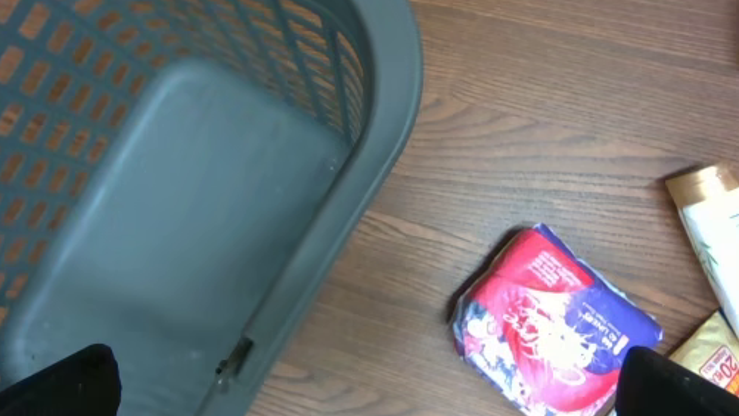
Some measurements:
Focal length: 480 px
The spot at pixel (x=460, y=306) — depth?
The depth is 0.414 meters.
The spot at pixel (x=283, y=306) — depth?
The depth is 0.177 meters.
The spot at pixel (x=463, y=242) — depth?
The depth is 0.452 meters.
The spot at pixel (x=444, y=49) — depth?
The depth is 0.468 meters.
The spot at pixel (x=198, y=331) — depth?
The depth is 0.448 meters.
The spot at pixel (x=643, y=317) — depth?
The depth is 0.383 meters.
